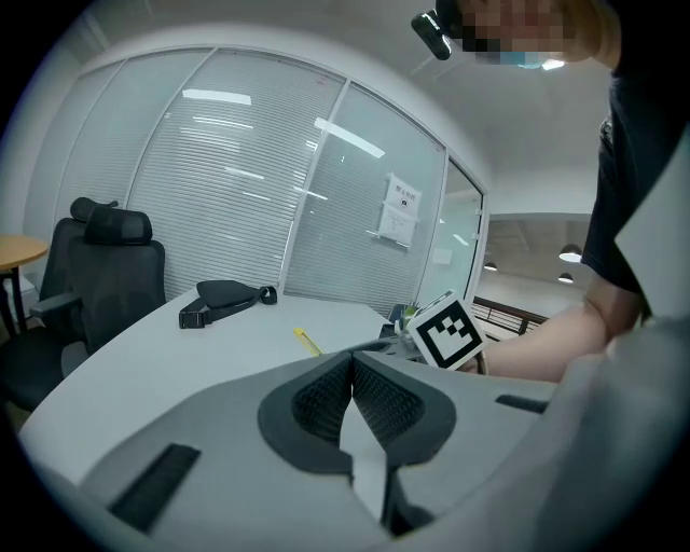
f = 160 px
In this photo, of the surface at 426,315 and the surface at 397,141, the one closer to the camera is the surface at 426,315.
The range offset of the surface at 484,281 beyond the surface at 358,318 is 393 cm.
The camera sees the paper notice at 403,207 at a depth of 111 cm.
